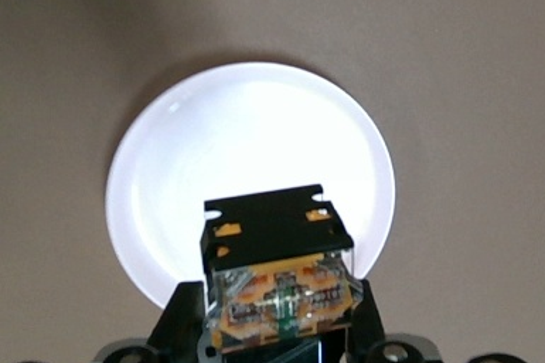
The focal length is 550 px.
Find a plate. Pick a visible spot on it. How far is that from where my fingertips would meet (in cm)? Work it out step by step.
Where the fingertips would meet: at (272, 308), depth ≈ 16.4 cm
Plate: at (254, 126), depth ≈ 35.3 cm
Ahead = object depth − fingertip depth = 35.3 − 16.4 = 18.9 cm
Right of the fingertips ≈ -2.4 cm
Down from the fingertips ≈ -4.8 cm
Total distance = √(ahead² + right² + down²) = √(18.9² + (-2.4)² + (-4.8)²) = 19.6 cm
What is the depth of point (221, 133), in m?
0.350
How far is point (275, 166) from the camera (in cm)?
36.1
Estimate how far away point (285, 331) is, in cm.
13.0
